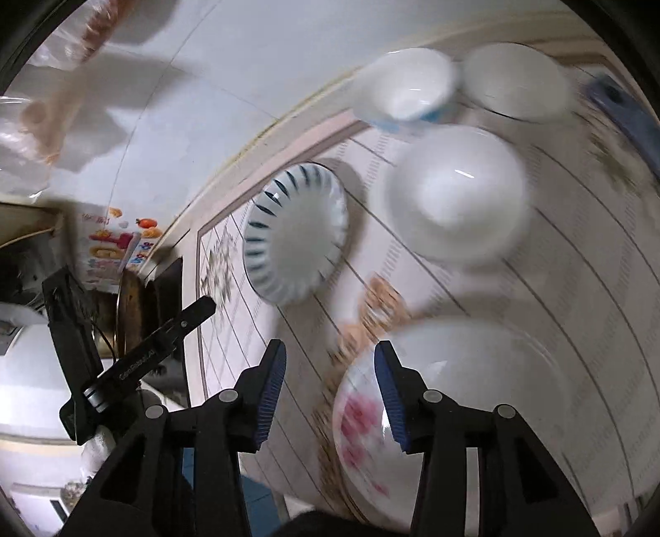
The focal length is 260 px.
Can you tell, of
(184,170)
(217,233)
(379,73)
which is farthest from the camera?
(217,233)

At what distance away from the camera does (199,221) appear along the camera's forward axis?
0.53 meters

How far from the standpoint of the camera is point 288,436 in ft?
0.96

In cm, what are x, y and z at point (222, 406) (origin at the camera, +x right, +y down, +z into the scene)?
(-3.4, 4.3, 6.7)

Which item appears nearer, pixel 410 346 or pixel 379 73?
pixel 410 346

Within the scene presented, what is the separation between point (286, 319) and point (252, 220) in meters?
0.15

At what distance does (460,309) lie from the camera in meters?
0.20

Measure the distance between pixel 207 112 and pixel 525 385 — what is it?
0.46 m

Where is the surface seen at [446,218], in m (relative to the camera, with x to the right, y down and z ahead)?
(0.107, -0.047, 0.215)

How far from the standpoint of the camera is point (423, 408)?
6.8 cm

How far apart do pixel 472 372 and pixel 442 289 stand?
7.8cm

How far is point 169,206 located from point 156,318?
27.8 centimetres

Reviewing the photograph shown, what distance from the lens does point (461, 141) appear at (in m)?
0.17

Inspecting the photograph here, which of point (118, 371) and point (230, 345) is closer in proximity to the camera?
point (118, 371)

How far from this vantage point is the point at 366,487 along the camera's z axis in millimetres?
174

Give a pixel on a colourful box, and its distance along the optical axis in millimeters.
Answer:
[119,244], 577 millimeters

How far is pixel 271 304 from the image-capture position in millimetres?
320

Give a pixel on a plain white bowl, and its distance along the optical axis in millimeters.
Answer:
[457,193], 210 millimeters

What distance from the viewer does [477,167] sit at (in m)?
0.18

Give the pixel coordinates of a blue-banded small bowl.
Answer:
(408, 87)
